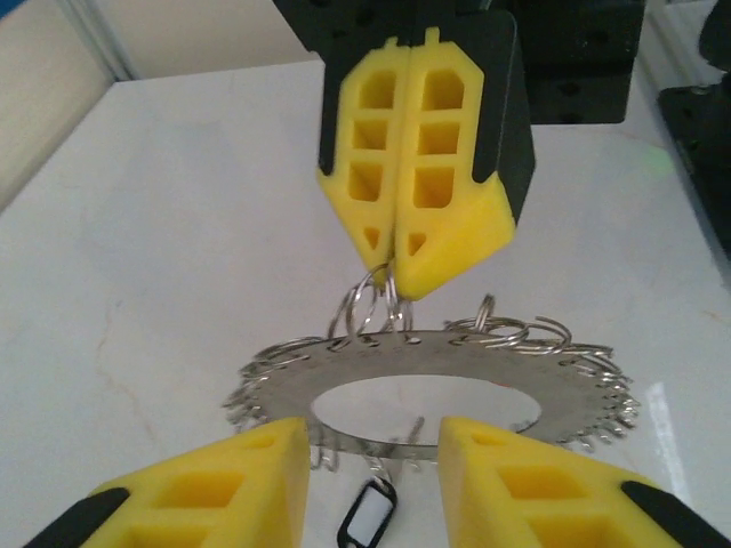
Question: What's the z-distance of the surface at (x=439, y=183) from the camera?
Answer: 11.4 cm

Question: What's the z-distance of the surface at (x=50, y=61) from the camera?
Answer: 60.9 cm

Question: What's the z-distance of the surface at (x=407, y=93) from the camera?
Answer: 11.3 cm

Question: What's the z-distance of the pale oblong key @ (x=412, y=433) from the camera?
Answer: 28.2 cm

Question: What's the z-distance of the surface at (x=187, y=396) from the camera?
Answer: 32.6 cm

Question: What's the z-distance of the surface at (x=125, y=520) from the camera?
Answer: 5.7 cm

